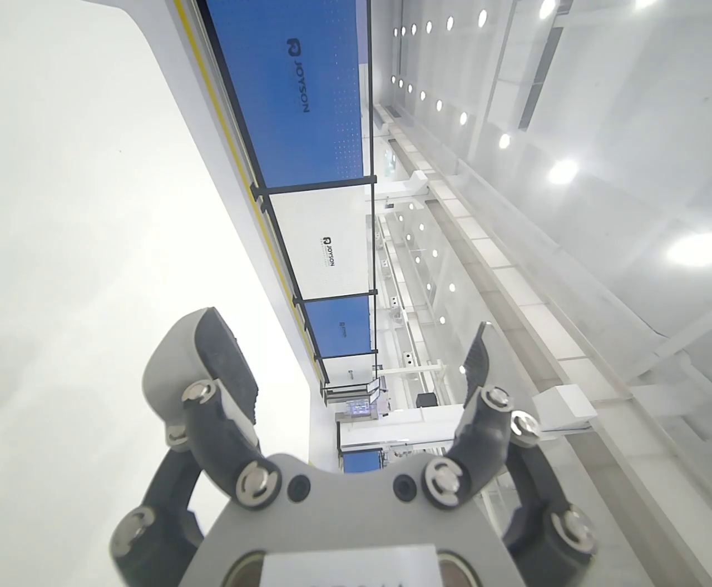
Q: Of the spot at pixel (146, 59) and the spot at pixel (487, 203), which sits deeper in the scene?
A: Of the spot at pixel (146, 59) and the spot at pixel (487, 203), the one farther from the camera is the spot at pixel (487, 203).
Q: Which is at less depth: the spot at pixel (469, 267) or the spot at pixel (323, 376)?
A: Out of the spot at pixel (469, 267) and the spot at pixel (323, 376), closest to the camera is the spot at pixel (323, 376).
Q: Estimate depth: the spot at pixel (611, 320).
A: The distance from the camera to the spot at pixel (611, 320) comes out to 2.6 meters.
